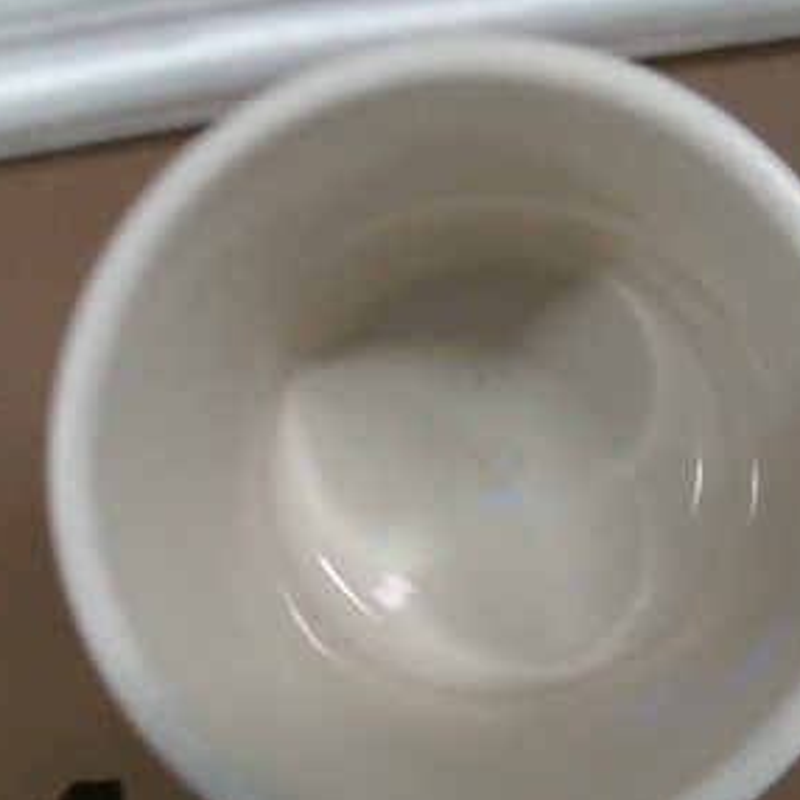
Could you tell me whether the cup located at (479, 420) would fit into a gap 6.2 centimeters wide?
no

